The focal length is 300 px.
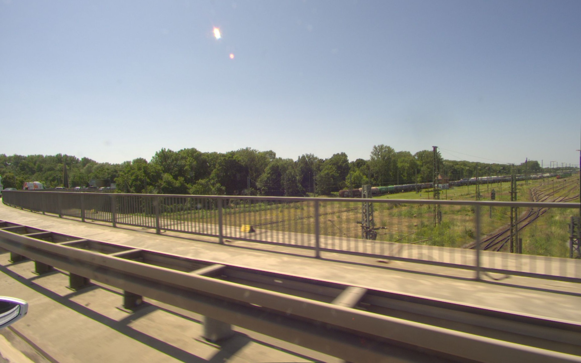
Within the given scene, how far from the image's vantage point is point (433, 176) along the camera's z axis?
171 ft

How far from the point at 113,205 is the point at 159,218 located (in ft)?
7.89

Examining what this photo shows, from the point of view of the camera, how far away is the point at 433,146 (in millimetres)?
51175

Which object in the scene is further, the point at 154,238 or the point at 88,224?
the point at 88,224

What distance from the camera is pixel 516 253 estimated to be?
30345 millimetres

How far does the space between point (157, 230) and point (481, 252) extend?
40.8 metres

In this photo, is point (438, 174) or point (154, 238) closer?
point (154, 238)

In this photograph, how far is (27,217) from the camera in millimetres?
11950

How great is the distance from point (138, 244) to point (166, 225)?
2264mm

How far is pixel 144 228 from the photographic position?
844 cm

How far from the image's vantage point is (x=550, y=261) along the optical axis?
3156 cm

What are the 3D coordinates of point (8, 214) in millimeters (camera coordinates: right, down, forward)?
(-12657, 1164, 13332)

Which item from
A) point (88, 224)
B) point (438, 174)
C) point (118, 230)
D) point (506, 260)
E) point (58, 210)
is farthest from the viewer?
point (438, 174)

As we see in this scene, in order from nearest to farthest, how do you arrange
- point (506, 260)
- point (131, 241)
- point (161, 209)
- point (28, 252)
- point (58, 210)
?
point (28, 252), point (131, 241), point (161, 209), point (58, 210), point (506, 260)

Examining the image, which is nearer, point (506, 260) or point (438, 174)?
point (506, 260)

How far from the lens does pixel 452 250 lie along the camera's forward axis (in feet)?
126

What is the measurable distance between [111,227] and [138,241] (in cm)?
288

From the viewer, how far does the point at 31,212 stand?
540 inches

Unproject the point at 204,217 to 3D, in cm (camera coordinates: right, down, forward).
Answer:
(-196, 66, 672)

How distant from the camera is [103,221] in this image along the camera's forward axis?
33.1 ft

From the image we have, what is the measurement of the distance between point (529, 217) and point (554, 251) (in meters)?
36.0

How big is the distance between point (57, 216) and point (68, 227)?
3631 millimetres

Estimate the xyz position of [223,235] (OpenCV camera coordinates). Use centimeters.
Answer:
(-145, 100, 638)
